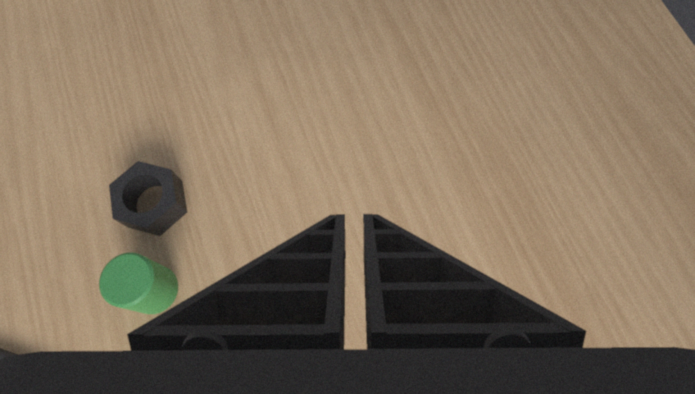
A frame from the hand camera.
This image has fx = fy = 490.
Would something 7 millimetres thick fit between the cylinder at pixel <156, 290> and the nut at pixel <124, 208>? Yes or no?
Yes.
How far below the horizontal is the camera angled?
71°.
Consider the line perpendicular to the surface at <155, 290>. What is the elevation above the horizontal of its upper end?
0°.
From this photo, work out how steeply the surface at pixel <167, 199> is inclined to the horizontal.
0°.
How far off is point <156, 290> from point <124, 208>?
50 millimetres.
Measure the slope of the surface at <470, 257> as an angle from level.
0°.
